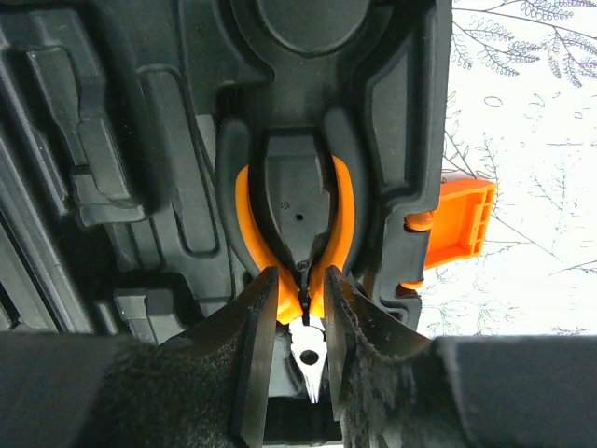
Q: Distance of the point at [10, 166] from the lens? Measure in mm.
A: 119 mm.
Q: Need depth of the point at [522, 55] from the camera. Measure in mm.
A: 133 mm.
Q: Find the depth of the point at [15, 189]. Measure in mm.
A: 124 mm.
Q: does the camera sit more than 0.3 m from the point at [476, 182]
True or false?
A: False.
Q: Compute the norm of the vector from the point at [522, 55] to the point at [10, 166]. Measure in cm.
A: 18 cm.
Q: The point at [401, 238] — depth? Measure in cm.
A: 13 cm.
